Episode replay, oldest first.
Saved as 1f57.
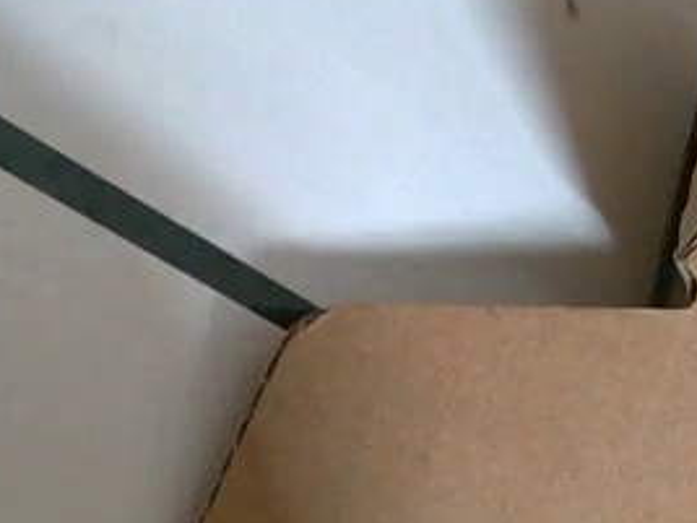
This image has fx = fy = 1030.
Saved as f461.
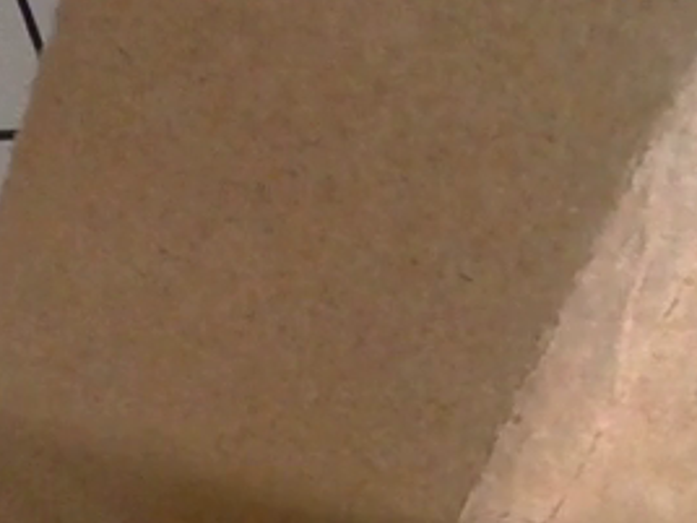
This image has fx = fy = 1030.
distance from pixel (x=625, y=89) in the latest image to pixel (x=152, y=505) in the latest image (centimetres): 5.3
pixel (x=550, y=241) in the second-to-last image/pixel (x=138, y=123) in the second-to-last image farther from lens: pixel (x=550, y=241) in the second-to-last image
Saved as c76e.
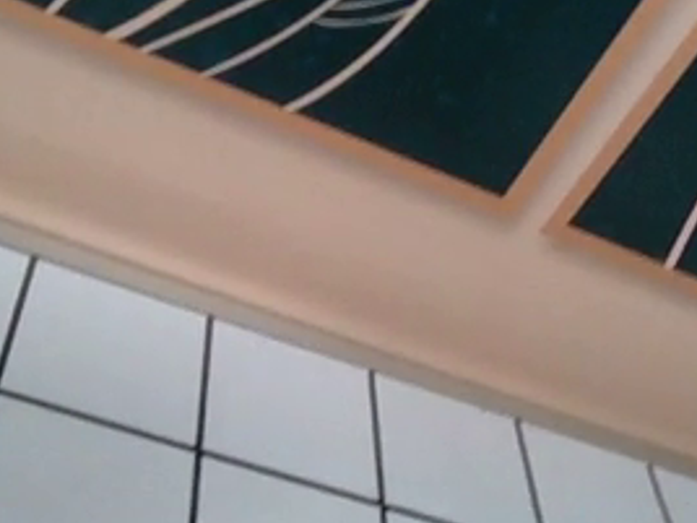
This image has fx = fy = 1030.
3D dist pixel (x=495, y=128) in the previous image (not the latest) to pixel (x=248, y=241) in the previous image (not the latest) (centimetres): 2.2
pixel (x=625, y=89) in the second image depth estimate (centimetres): 6.8
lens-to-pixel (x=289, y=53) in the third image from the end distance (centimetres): 10.7
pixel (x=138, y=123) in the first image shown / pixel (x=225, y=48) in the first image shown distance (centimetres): 1.3
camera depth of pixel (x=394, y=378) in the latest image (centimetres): 60.1
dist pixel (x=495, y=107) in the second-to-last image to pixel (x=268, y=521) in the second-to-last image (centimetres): 3.8
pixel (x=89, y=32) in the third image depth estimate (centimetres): 50.9
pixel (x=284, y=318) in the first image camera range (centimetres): 10.4
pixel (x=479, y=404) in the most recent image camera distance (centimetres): 62.3
